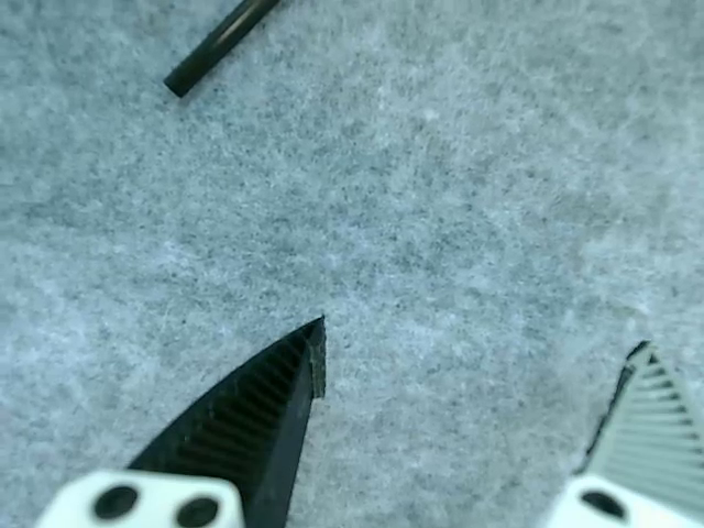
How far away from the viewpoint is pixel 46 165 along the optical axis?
116 millimetres

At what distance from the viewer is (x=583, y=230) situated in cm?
11.8

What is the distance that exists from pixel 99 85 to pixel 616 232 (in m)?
0.123

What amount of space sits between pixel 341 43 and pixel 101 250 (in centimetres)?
7.4

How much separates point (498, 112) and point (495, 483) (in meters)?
0.096

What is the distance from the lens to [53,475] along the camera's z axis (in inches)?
5.33

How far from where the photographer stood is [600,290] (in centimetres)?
12.2

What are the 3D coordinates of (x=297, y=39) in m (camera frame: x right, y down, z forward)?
(-0.012, -0.049, 0.109)

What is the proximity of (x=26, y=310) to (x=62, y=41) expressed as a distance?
6.4 centimetres

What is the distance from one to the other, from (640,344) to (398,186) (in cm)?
7.2

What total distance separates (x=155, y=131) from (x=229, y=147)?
0.017 m

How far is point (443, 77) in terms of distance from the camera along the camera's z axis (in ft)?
0.361

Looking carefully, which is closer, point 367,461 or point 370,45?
point 370,45

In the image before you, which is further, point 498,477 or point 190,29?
point 498,477

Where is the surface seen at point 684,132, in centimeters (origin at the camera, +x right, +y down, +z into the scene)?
(7.5, -3.0, 11.2)

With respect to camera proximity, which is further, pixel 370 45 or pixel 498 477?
pixel 498 477

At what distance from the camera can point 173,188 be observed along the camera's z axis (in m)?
0.117

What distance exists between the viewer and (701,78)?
0.110 metres

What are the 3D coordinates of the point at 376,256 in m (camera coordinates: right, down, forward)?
(0.006, -0.002, 0.120)

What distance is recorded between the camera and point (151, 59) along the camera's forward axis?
0.110 metres

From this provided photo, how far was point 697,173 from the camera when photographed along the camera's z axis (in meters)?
0.114
